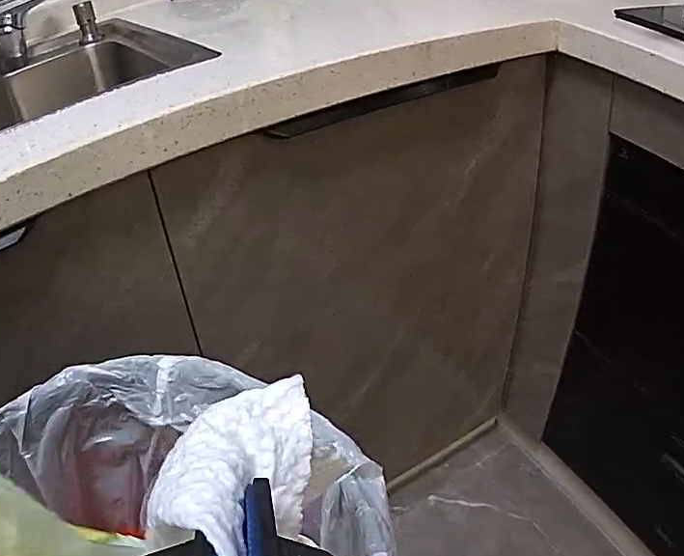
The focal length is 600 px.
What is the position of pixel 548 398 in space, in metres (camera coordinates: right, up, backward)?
(0.358, -0.193, -0.968)

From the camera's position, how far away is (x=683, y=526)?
0.752 metres

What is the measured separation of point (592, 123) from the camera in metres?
0.681

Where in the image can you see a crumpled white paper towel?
(232, 459)

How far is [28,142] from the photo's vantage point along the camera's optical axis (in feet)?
1.422

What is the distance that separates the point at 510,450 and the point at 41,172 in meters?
0.973

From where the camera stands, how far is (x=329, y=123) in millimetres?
537

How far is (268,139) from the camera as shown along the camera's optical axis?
20.65 inches

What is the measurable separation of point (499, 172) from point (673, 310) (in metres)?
0.282

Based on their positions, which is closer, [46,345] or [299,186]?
[46,345]

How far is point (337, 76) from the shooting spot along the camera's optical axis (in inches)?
20.39

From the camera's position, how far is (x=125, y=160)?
17.35 inches

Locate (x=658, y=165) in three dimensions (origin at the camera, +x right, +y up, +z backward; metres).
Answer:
(0.372, 0.138, -0.622)

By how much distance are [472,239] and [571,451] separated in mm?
451

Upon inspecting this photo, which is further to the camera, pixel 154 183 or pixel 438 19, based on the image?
pixel 438 19

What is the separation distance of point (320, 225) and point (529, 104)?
322mm

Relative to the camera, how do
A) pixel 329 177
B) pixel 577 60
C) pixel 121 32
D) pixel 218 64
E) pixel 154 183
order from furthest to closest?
pixel 121 32
pixel 577 60
pixel 329 177
pixel 218 64
pixel 154 183

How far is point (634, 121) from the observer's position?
24.58 inches
